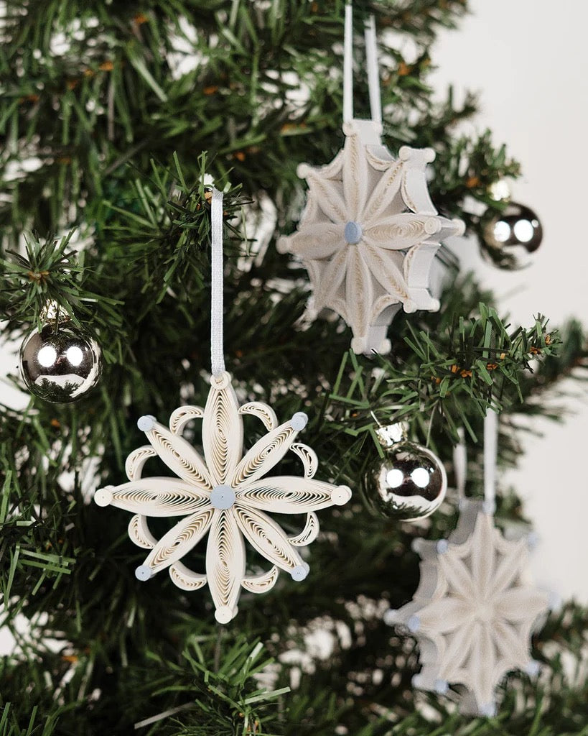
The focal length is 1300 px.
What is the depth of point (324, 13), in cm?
51.9
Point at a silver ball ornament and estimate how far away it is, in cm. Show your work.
Pixel: (404, 481)
Edge pixels: (383, 428), (420, 518)
Apparent size = sqrt((420 - 383)**2 + (518 - 428)**2) = 97 px
True size ~ 3.5 cm
Distance = focal length * true size / apparent size = 1300 * 3.5 / 97 = 46.9 cm
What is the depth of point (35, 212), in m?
0.54
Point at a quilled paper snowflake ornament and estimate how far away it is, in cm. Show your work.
Pixel: (223, 487)
Edge pixels: (215, 190), (223, 622)
Apparent size = sqrt((223 - 215)**2 + (622 - 190)**2) = 432 px
True size ~ 15.2 cm
Distance = focal length * true size / apparent size = 1300 * 15.2 / 432 = 45.7 cm
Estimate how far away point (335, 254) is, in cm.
49.5
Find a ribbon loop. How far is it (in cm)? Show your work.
Pixel: (216, 284)
Edge pixels: (216, 189), (216, 376)
Apparent size = 376 - 189 = 187 px
True size ~ 6.5 cm
Distance = focal length * true size / apparent size = 1300 * 6.5 / 187 = 45.2 cm
